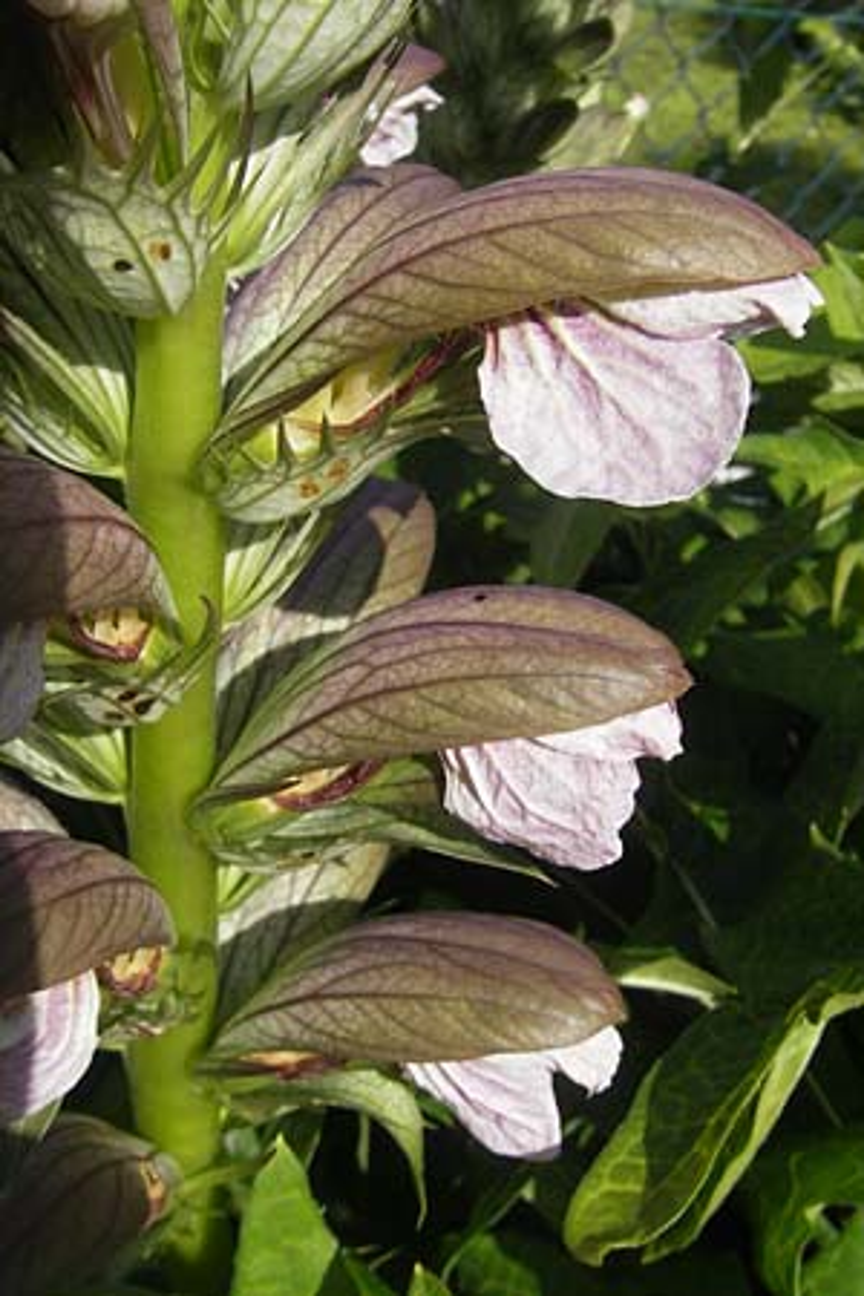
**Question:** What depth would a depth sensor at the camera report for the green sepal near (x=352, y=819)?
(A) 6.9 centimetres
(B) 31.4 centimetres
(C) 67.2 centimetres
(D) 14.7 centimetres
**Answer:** B

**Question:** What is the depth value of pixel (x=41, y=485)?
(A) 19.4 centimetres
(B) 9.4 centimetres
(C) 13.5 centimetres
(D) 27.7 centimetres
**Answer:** D

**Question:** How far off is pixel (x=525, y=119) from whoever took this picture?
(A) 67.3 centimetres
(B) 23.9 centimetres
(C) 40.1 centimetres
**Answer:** C

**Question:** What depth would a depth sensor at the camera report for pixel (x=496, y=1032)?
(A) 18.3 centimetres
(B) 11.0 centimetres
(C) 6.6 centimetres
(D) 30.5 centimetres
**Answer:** D

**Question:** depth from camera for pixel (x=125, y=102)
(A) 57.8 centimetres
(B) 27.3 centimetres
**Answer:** B

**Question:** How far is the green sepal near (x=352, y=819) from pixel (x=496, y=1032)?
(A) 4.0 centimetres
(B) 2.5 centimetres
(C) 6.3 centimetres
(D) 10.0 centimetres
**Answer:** B

